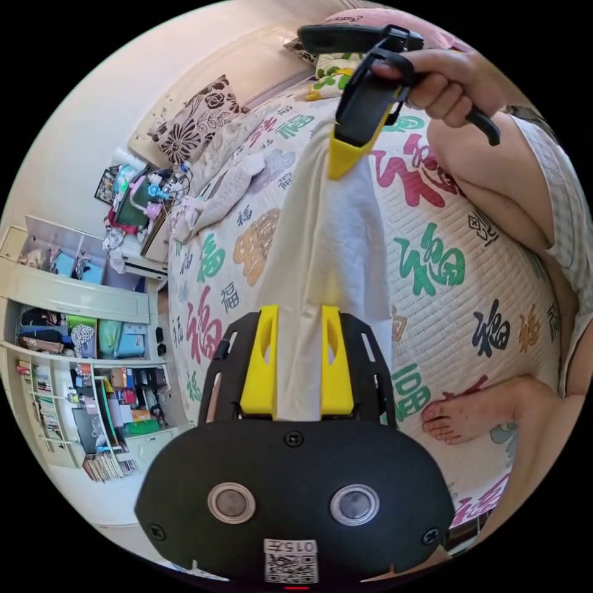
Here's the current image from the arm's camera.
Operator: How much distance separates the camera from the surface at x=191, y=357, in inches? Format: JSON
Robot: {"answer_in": 20.6}
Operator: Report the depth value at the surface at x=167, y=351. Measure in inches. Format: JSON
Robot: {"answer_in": 65.8}
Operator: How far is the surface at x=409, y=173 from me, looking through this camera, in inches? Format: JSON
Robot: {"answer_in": 10.3}
